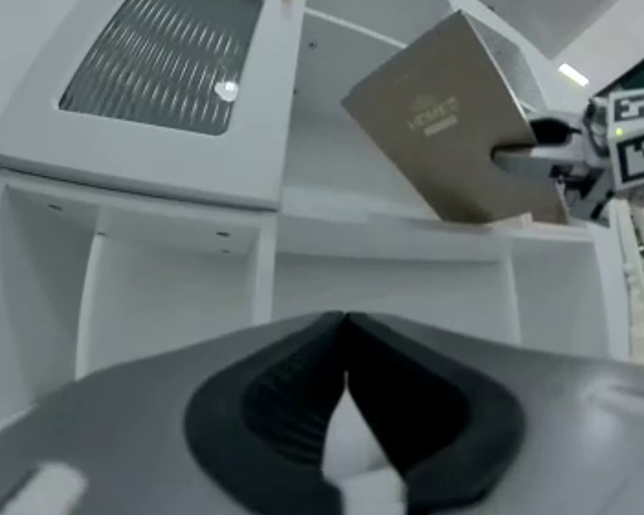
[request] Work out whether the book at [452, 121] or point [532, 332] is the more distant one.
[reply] Point [532, 332].
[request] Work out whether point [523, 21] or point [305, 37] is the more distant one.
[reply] Point [523, 21].
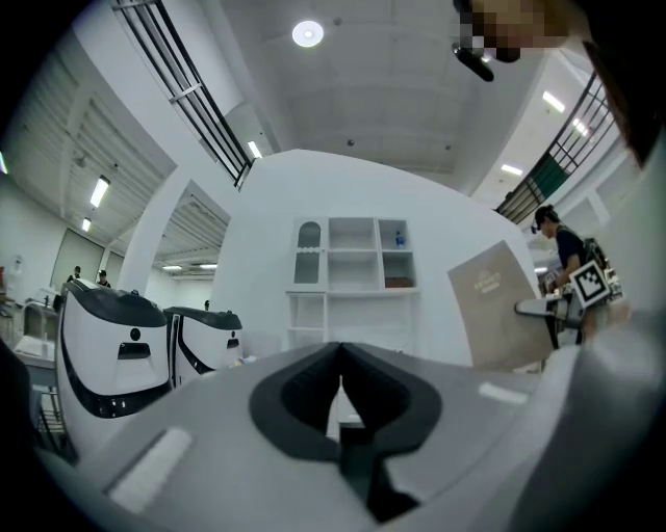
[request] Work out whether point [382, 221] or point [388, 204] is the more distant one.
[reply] Point [388, 204].
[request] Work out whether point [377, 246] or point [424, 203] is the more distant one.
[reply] Point [424, 203].
